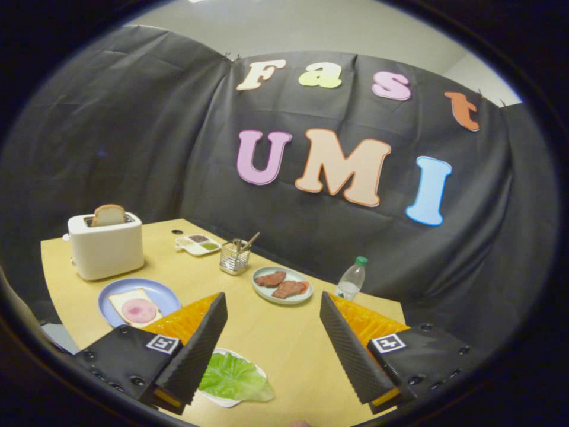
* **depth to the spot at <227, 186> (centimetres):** 101.1
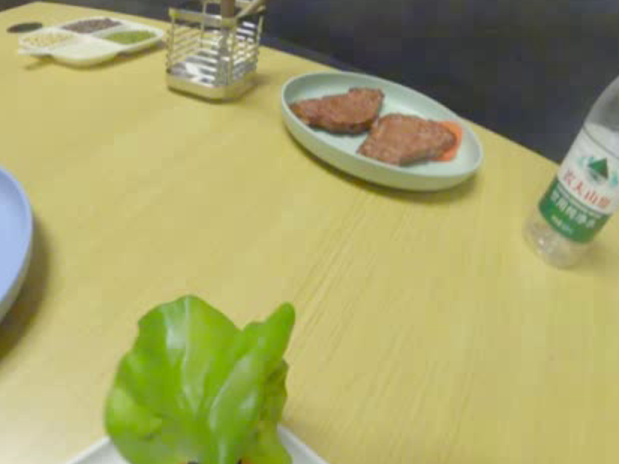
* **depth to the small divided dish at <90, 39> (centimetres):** 54.8
